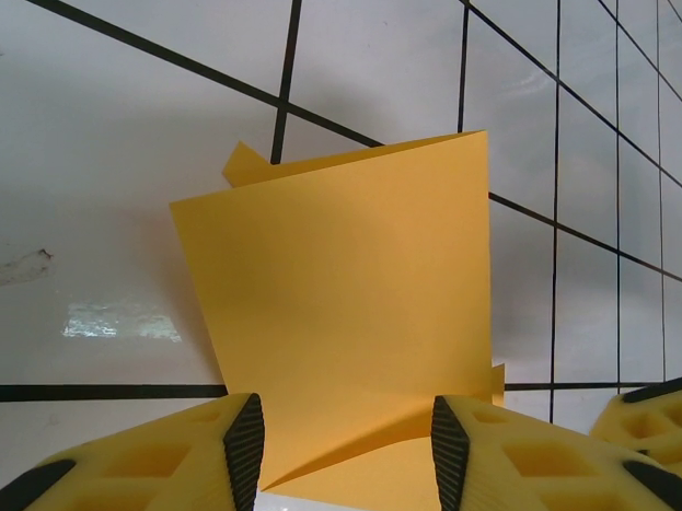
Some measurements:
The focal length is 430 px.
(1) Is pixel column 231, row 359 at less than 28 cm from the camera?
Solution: Yes.
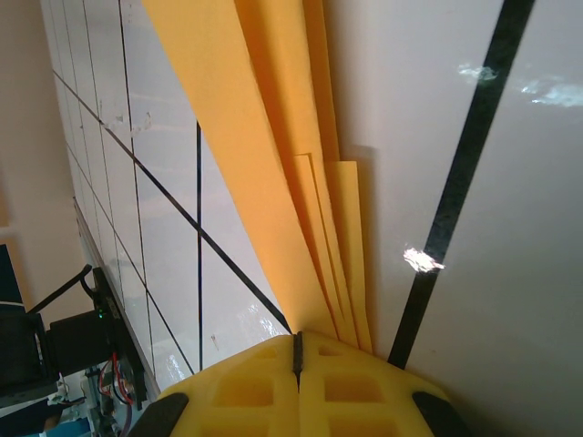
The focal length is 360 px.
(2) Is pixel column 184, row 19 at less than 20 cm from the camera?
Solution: Yes.
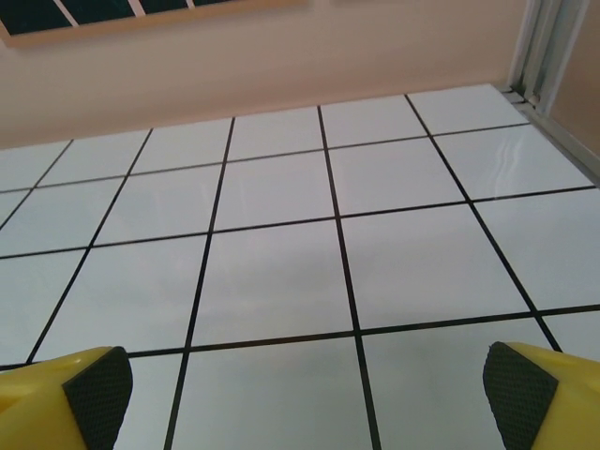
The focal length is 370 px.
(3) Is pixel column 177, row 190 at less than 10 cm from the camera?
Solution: No.
